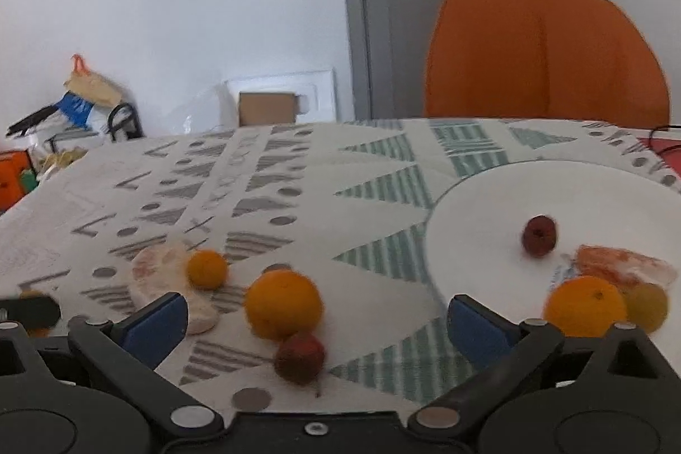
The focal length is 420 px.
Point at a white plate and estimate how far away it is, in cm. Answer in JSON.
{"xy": [499, 202], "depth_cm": 24.7}
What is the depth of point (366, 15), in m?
1.47
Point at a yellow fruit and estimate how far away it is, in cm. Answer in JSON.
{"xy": [647, 307], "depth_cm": 15.5}
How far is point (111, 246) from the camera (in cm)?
29.1
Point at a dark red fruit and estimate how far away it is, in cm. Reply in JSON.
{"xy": [300, 356], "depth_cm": 17.4}
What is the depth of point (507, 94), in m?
0.63
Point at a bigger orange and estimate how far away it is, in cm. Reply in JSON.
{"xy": [283, 303], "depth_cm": 19.3}
